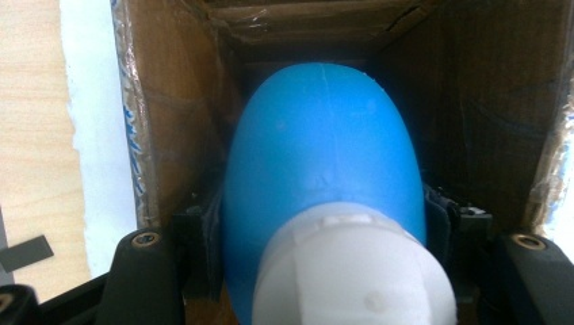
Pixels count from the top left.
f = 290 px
Okay, the spot at pixel <31, 81> versus the spot at pixel <547, 190>: which one's closer to the camera?
The spot at pixel <547, 190>, I think.
Could you estimate how far the blue bottle near <322, 155> is from the camera?
Estimated at 2.8 in.
The spot at pixel <421, 222> and the spot at pixel <91, 202>: which is further from the camera?
The spot at pixel <91, 202> is deeper.
From where this photo was taken, how far away is the spot at pixel <230, 263>?
The depth is 3.1 in.
depth from camera for the spot at pixel <320, 199>
2.7 in.
depth from camera for the spot at pixel <190, 26>
The depth is 3.1 in.
